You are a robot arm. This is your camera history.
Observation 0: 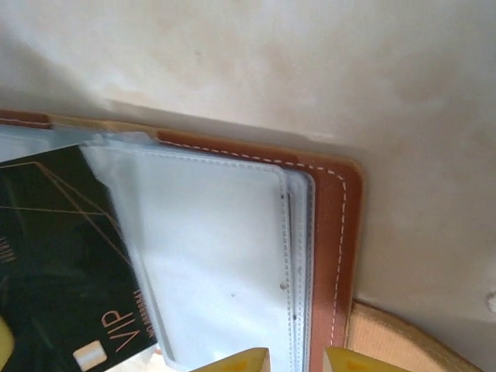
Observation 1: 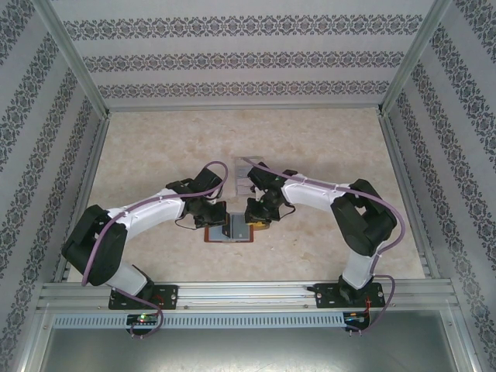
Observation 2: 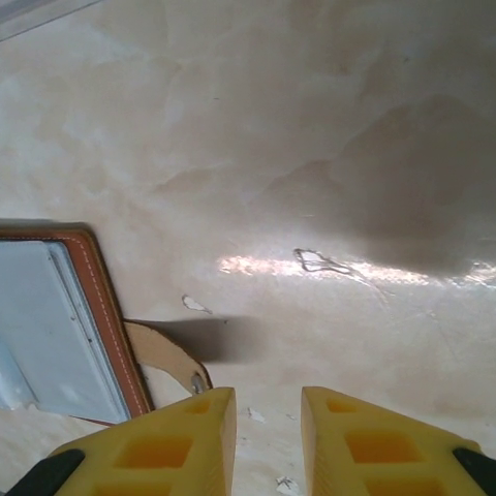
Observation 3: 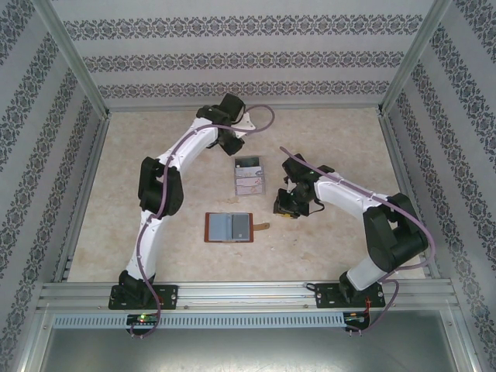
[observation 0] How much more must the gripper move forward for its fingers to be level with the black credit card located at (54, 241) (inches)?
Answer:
0.9 inches.
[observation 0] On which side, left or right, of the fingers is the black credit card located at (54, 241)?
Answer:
Left.
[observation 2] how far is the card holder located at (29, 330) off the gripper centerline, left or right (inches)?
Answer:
Left by 4.1 inches.
